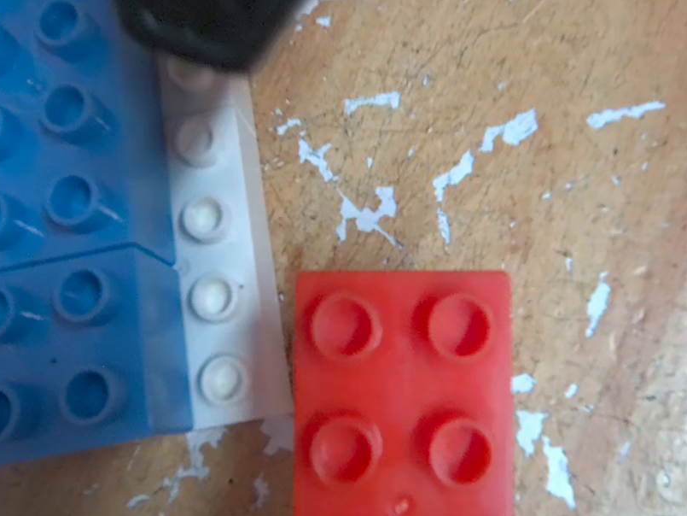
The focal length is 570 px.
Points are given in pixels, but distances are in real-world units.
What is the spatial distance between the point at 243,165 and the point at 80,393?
0.06m

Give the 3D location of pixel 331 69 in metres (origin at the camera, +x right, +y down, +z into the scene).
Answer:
(-0.002, -0.044, 0.148)

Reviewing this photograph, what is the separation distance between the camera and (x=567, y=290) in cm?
12.9

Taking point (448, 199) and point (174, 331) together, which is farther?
point (448, 199)

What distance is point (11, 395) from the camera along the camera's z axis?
3.73 inches

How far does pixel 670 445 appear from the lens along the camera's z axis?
12.0 cm

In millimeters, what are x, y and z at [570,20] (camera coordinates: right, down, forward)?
(57, -55, 142)

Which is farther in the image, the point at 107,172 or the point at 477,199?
the point at 477,199

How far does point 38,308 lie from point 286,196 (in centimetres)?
6.0

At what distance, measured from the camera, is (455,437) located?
0.268ft

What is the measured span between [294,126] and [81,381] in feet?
0.25

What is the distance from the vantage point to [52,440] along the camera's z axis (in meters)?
0.10

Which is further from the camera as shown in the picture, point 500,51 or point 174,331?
point 500,51

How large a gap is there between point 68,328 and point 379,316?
0.175 feet

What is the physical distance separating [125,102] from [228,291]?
0.127 ft

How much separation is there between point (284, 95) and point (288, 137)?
1.0cm

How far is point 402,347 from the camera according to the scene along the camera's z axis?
85mm

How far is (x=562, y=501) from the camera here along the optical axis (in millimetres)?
120

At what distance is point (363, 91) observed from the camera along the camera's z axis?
0.14 metres

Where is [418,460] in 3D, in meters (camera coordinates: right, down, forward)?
(0.011, 0.028, 0.082)

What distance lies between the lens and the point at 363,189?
0.14 meters
